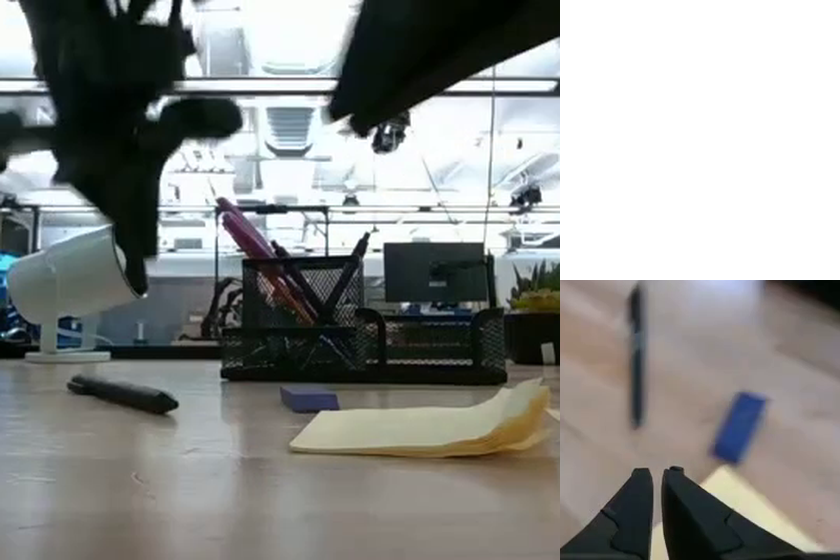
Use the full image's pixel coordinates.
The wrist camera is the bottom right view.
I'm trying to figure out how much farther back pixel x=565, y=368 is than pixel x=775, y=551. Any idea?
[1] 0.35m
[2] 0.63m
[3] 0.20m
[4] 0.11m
3
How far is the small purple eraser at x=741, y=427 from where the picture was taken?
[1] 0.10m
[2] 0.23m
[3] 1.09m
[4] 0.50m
2
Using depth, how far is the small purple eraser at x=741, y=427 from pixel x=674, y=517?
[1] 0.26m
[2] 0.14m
2
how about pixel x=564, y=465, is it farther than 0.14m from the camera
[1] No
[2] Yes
2
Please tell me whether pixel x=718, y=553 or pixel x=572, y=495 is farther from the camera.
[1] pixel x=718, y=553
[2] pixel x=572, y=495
2
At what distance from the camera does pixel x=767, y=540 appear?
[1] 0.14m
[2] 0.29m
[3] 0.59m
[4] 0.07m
4
